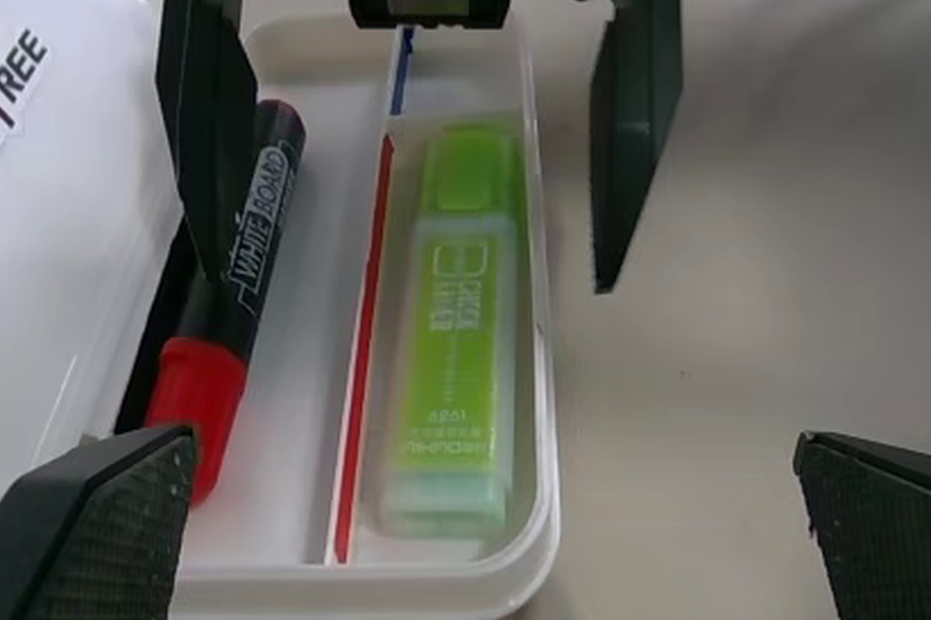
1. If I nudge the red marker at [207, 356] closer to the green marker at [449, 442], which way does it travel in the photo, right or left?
Right.
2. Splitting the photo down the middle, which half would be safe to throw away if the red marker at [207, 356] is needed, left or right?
Right.
